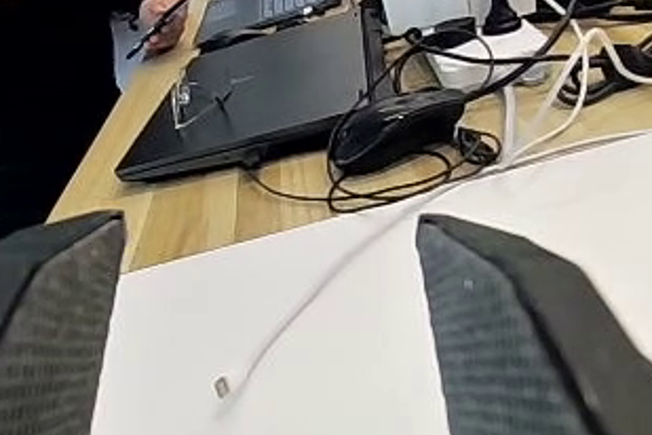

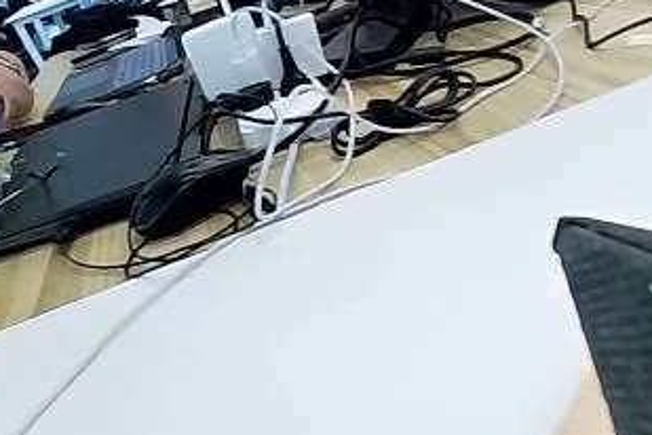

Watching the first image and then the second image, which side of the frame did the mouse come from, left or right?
right
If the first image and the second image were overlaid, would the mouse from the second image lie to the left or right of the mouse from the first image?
left
